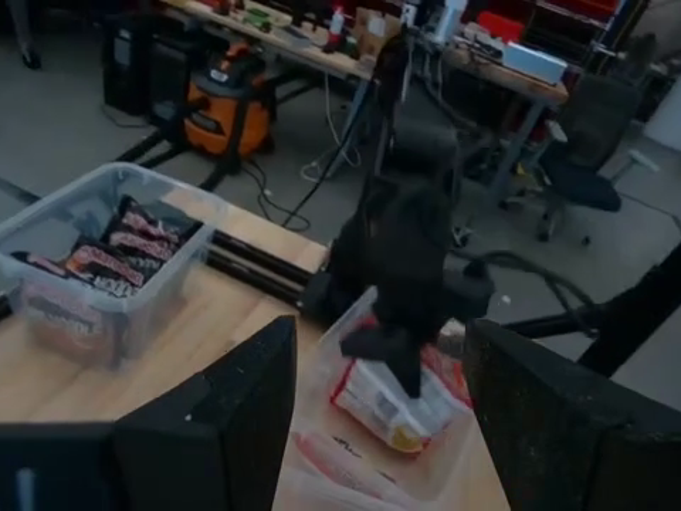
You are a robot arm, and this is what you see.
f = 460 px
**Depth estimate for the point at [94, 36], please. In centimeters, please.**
approx. 379.3cm

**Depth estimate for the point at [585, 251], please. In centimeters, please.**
approx. 314.3cm

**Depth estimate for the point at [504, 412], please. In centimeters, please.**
approx. 8.3cm

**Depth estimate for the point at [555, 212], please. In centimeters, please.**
approx. 329.4cm

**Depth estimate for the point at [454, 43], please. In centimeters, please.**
approx. 233.1cm

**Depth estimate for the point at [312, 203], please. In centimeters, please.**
approx. 263.9cm

